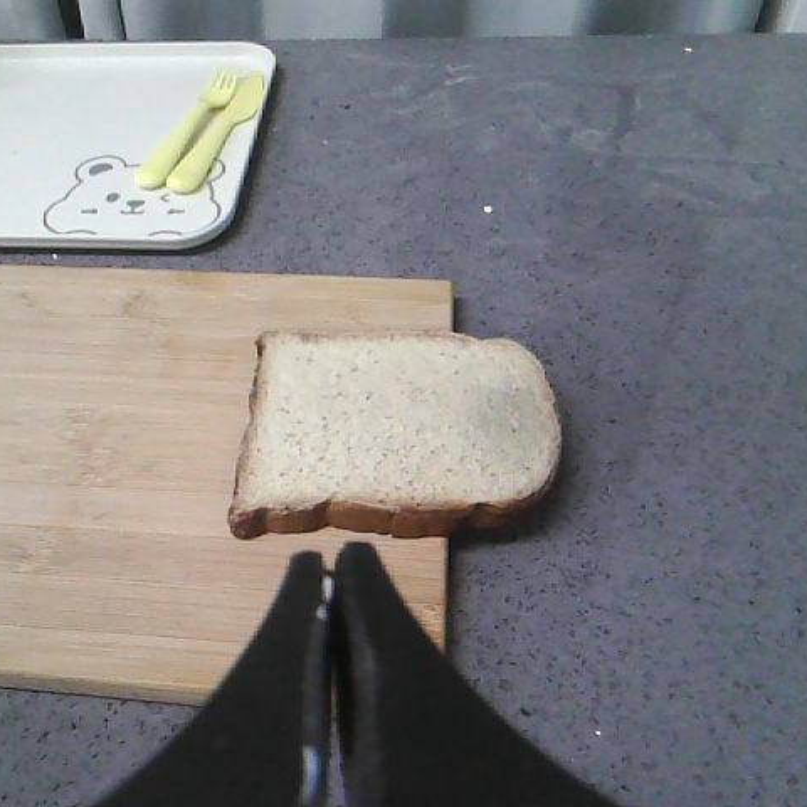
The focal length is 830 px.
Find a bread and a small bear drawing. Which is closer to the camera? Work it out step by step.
Bread: at (407, 436), depth ≈ 35.9 cm
Small bear drawing: at (105, 202), depth ≈ 54.6 cm
Depths: 35.9 < 54.6
Closer: bread
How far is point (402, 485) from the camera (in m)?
0.343
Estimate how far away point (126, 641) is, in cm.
31.9
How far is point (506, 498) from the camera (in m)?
0.335
